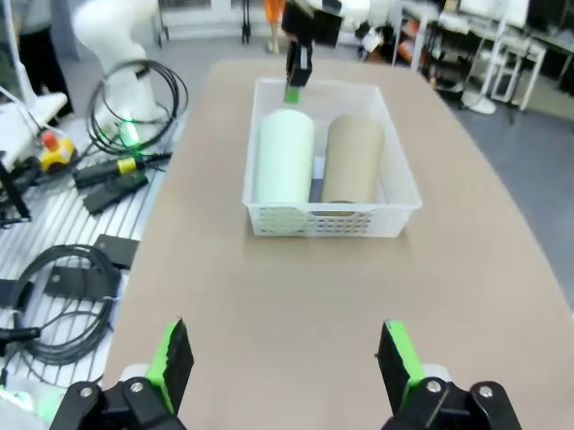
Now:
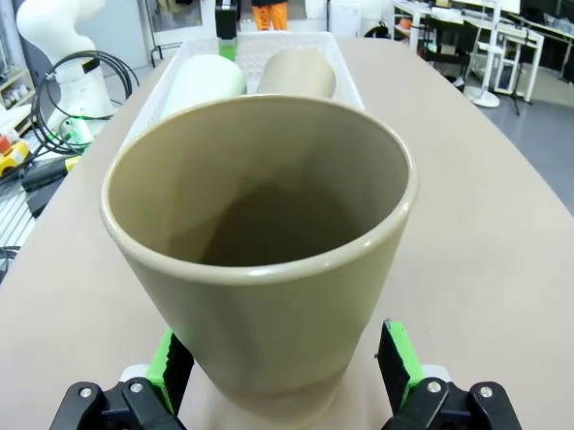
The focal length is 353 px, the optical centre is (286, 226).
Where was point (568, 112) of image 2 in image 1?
[561, 124]
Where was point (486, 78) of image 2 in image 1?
[484, 86]
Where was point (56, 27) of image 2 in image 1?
[115, 36]
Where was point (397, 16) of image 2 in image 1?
[403, 19]
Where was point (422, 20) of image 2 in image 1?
[428, 26]
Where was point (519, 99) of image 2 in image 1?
[514, 107]
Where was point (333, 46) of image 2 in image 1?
[379, 100]
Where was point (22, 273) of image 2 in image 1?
[144, 284]
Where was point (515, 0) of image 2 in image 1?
[521, 14]
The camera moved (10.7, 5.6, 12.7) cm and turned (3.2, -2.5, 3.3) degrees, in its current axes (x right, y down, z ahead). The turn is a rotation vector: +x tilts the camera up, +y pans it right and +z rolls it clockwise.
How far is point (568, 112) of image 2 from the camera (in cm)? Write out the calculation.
Match in image 1: (561, 124)
Lens distortion: too large to triangulate
Depth by eye ≈ 259.1 cm
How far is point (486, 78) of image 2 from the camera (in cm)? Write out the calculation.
Match in image 1: (484, 86)
Lens distortion: too large to triangulate
Depth by eye ≈ 245.2 cm
